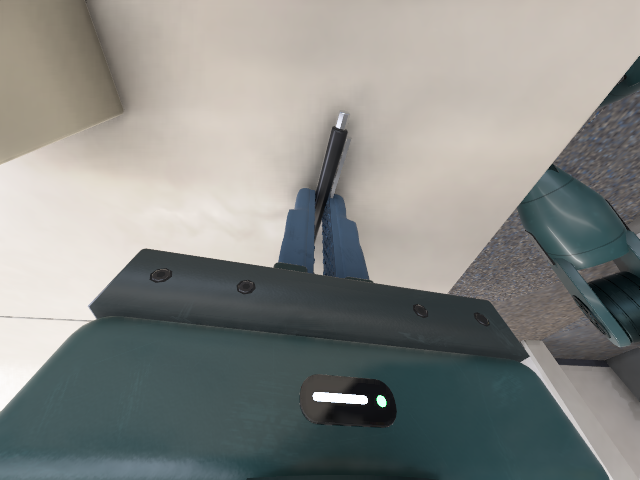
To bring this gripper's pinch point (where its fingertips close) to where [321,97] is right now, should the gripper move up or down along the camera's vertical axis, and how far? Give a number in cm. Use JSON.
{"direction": "up", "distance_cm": 5.0}

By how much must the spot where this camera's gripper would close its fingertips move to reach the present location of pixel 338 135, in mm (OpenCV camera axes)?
(10, -29, -38)

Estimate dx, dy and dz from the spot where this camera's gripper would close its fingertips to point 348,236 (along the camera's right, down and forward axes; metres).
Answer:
(0.015, 0.022, -0.041)

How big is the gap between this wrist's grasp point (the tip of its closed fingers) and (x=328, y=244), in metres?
0.047

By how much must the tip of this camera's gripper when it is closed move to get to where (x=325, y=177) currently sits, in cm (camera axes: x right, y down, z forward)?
(0.4, -1.2, -2.2)

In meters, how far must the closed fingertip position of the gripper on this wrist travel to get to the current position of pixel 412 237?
0.084

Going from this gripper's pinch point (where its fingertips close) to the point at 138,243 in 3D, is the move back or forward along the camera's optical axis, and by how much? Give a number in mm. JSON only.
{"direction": "forward", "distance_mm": 40}

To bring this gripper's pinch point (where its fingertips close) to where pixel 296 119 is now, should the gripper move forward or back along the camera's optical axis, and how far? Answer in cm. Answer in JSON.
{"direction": "back", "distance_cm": 2.8}

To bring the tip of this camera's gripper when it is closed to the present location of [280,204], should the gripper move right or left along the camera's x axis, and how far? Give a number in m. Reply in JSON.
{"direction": "left", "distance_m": 0.028}

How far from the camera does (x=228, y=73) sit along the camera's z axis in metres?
0.109

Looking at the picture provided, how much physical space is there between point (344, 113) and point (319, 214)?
60 mm

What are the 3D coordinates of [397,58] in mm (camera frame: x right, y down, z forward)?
(36, -85, 104)

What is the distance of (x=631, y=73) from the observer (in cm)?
42.6

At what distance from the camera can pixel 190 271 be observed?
0.059 metres

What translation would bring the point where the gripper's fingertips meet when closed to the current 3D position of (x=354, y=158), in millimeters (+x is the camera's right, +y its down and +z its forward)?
(22, -26, -14)

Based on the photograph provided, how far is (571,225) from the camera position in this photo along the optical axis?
38.3 cm

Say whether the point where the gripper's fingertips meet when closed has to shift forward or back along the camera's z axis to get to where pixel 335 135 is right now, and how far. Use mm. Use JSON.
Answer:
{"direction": "back", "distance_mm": 37}

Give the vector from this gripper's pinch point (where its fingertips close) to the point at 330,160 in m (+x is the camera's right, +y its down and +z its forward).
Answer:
(0.007, -0.019, -0.029)
